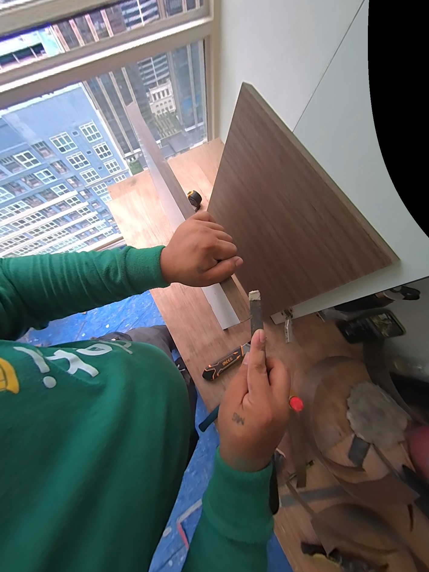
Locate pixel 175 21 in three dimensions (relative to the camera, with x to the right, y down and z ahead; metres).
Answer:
(-0.133, -0.902, 0.617)

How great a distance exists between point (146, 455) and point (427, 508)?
93.4 centimetres

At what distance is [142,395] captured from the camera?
24.0cm

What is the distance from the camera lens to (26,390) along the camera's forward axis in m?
0.16

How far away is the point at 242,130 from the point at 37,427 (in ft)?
1.93

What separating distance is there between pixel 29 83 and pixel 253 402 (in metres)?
1.10

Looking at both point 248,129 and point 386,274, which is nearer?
point 386,274

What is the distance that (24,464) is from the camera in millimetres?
132

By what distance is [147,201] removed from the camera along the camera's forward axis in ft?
2.63

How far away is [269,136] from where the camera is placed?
37.6cm

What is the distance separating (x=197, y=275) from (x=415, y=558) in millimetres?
1088

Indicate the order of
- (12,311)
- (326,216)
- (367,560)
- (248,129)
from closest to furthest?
(12,311)
(326,216)
(248,129)
(367,560)

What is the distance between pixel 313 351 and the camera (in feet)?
2.13

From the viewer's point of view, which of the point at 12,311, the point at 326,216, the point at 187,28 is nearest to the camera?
the point at 12,311

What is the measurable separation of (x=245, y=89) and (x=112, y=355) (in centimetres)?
56.9

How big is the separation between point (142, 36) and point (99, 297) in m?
0.93

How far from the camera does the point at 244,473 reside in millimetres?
187

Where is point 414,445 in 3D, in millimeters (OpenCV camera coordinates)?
(611, 485, 552)

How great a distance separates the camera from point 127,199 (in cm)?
79.5

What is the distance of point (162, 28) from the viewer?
0.62 meters

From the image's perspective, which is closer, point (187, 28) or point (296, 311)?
point (296, 311)

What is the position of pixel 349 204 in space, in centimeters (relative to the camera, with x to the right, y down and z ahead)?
(23.3, -14.1, 31.3)
